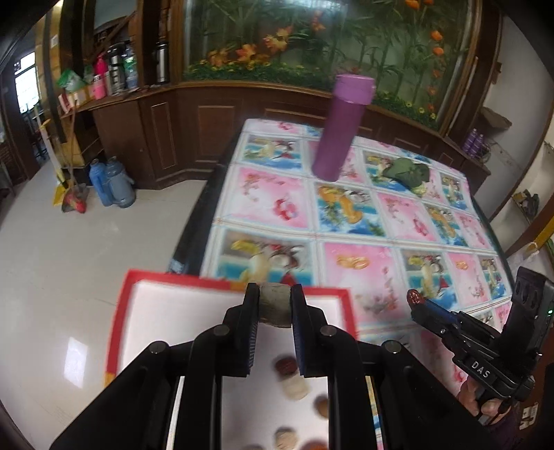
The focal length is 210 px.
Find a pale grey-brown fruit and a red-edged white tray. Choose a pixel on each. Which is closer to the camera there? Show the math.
Pale grey-brown fruit: pixel (275, 305), depth ≈ 11.8 cm
Red-edged white tray: pixel (194, 311), depth ≈ 21.4 cm
Compare the depths: 11.8 < 21.4
Closer: pale grey-brown fruit
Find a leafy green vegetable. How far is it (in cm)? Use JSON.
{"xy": [409, 172], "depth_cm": 43.5}
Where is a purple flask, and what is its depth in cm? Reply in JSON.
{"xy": [341, 127], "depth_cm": 32.4}
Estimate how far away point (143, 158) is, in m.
1.163
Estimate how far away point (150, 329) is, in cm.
18.9
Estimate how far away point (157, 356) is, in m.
0.061
